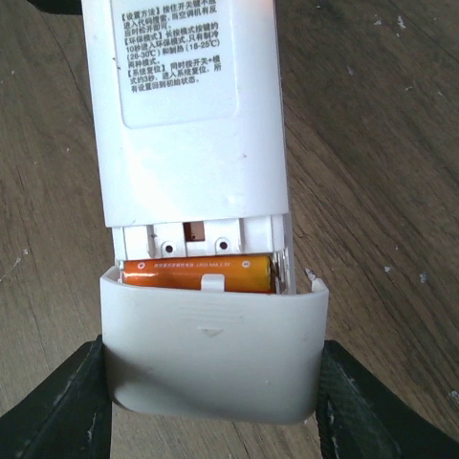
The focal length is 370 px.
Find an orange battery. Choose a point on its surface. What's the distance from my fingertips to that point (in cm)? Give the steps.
Where the fingertips would meet: pixel (230, 364), depth ≈ 9.5 cm
Orange battery: pixel (248, 274), depth ≈ 9.8 cm
Forward = object depth - fingertip depth = 9.8 - 9.5 = 0.3 cm
Right of the fingertips ≈ 0.5 cm
Down from the fingertips ≈ -2.2 cm
Distance = sqrt(forward^2 + right^2 + down^2) = sqrt(0.3^2 + 0.5^2 + (-2.2)^2) = 2.3 cm
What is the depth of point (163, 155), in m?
0.10
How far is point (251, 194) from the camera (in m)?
0.10
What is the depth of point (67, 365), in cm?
7.7
